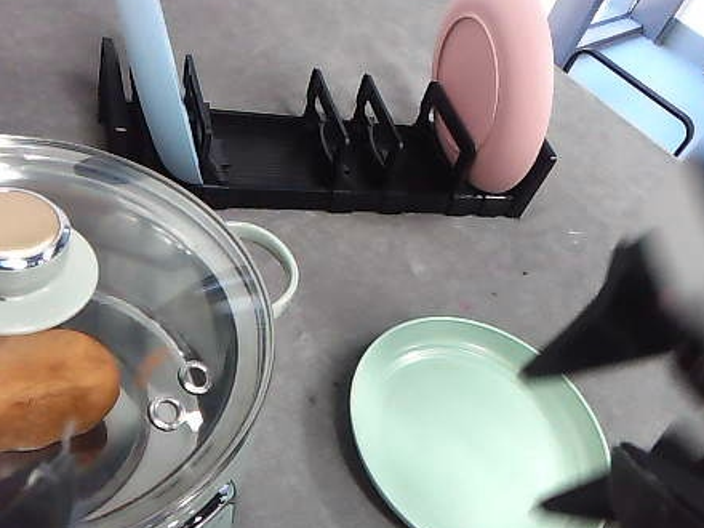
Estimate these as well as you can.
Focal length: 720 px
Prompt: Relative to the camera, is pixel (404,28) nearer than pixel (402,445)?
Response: no

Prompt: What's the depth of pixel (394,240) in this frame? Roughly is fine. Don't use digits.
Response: sixty-seven centimetres

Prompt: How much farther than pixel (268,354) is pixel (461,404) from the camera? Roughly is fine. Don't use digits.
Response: nineteen centimetres

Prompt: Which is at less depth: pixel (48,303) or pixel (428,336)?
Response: pixel (48,303)

